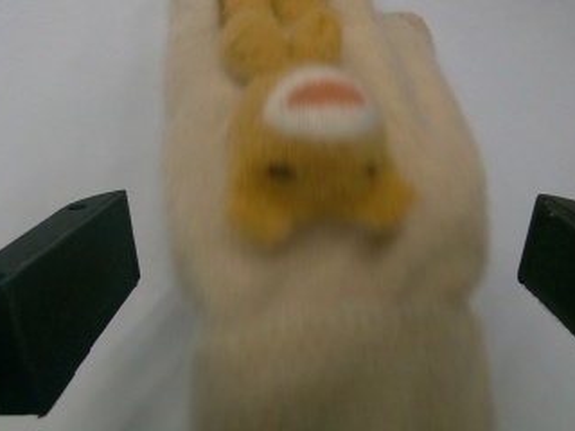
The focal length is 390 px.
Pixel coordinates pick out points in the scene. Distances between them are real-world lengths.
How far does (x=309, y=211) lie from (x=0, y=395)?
6.5cm

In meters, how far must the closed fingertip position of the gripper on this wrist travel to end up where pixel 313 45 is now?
0.057

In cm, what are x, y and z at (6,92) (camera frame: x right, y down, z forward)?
(-10.8, -4.7, 15.3)

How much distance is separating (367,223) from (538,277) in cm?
3.7

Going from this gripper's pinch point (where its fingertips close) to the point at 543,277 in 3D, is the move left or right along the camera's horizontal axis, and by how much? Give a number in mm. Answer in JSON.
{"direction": "right", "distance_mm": 37}

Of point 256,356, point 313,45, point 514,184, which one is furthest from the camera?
point 514,184

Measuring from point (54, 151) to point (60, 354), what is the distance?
0.348ft

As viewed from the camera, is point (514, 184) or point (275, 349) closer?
point (275, 349)

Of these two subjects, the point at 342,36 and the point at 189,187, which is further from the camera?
the point at 342,36

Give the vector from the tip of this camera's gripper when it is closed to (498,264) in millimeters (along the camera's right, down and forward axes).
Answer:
(61, 16, 26)

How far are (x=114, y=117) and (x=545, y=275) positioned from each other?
0.149m

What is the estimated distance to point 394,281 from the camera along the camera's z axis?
0.277 ft

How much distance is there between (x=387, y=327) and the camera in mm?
80

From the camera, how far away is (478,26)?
16.9cm

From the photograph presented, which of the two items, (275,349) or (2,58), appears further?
(2,58)

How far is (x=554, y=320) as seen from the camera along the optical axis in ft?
0.433

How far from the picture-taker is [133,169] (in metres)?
0.145

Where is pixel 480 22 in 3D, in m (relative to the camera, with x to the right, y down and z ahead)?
(0.086, -0.086, 0.170)

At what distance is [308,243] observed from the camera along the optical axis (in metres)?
0.090

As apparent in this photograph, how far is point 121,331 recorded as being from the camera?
0.127 meters

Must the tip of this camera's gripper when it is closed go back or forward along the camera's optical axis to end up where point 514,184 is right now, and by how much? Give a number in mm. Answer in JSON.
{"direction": "forward", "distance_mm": 35}

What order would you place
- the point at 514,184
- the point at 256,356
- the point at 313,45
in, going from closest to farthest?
the point at 256,356, the point at 313,45, the point at 514,184

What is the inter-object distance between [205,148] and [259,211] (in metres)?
0.024

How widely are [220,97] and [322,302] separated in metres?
0.063

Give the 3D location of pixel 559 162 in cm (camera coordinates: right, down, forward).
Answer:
(10.8, -2.1, 15.0)

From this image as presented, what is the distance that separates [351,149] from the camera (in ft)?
0.322

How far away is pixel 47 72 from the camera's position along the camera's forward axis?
15.7cm
